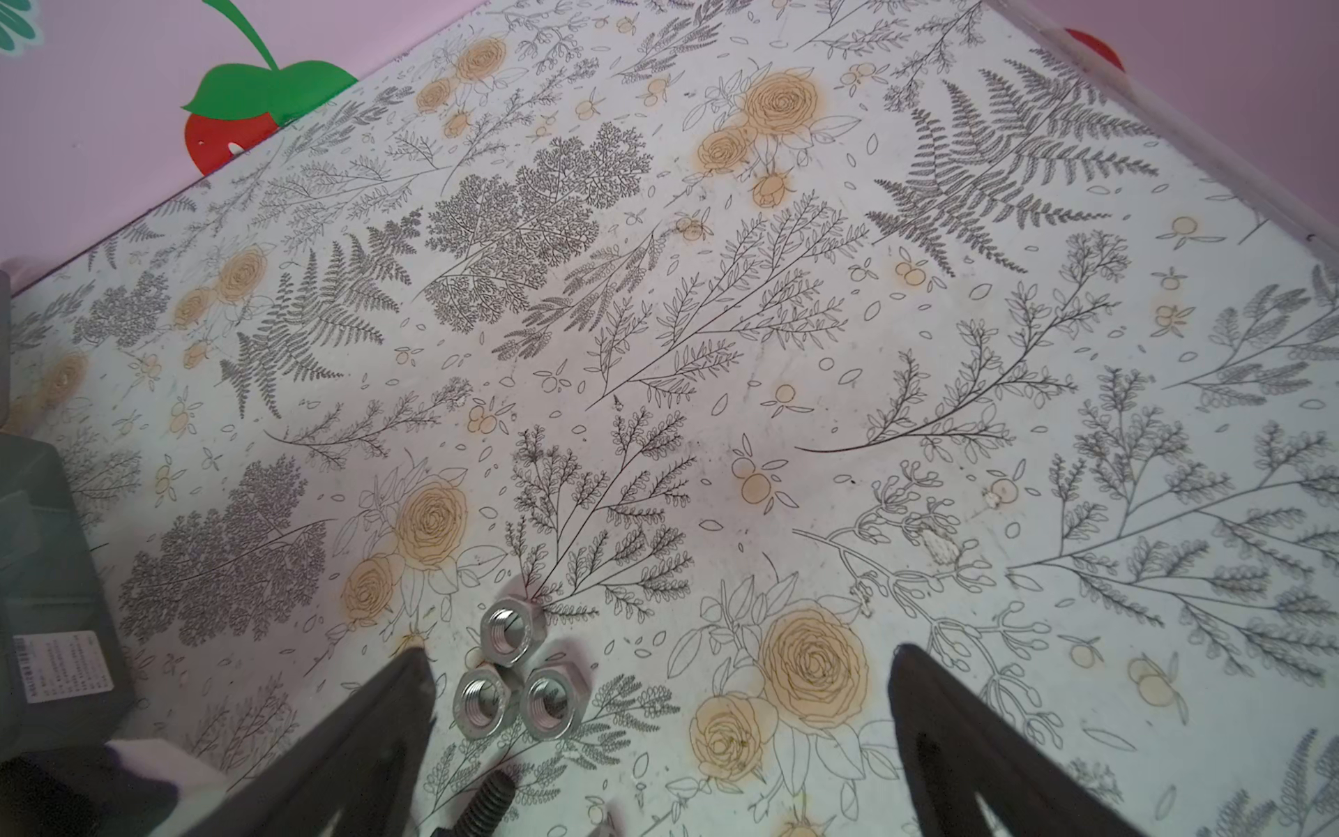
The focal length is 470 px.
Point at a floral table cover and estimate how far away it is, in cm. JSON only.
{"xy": [741, 326], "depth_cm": 23.0}
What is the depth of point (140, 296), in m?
0.340
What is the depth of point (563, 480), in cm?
22.5
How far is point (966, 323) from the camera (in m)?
0.206
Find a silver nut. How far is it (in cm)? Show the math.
Pixel: (555, 699)
Endpoints: (521, 707), (589, 694)
Span in pixels = sqrt((589 - 521)^2 + (707 - 694)^2) = 69 px
Physical span: about 2.7 cm
Depth = focal length * physical span / span in pixels = 470 * 2.7 / 69 = 18.4 cm
